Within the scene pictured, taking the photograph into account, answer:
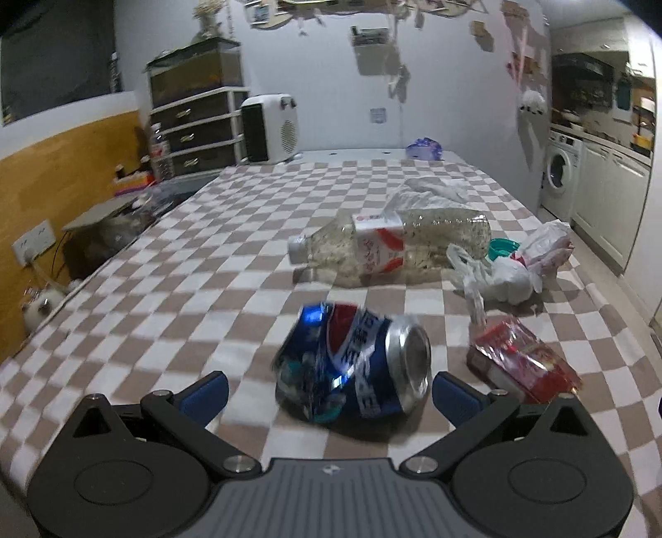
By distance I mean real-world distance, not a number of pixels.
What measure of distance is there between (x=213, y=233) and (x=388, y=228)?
309 millimetres

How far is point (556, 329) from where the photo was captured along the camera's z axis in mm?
239

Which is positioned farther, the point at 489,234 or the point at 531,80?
the point at 531,80

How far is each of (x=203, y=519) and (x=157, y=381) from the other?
22.5 centimetres

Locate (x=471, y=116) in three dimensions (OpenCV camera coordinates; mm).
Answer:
(509, -672, 883)

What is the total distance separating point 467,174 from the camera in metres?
0.672

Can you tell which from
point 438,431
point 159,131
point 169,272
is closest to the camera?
point 438,431

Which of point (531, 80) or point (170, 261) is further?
point (531, 80)

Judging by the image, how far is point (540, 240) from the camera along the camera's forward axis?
0.269 metres

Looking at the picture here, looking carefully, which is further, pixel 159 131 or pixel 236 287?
pixel 159 131

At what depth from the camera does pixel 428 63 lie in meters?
0.796

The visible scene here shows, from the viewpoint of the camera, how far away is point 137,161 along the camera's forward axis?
3.465 ft

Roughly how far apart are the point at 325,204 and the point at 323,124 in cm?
67.3

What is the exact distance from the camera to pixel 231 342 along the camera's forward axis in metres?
0.264

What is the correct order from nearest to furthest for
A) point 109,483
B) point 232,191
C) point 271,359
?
1. point 109,483
2. point 271,359
3. point 232,191

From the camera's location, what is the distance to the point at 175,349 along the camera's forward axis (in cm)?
26.0

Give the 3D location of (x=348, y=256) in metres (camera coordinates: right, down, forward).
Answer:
(0.018, -0.047, 0.315)

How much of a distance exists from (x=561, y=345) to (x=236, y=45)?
1.267 m

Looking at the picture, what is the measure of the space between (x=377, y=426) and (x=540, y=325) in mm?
191

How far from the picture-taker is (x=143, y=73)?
2.882 ft

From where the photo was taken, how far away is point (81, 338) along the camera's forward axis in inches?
10.94

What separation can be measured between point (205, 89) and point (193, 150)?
0.730 feet

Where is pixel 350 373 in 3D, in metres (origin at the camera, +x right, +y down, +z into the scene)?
(0.012, 0.043, 0.184)
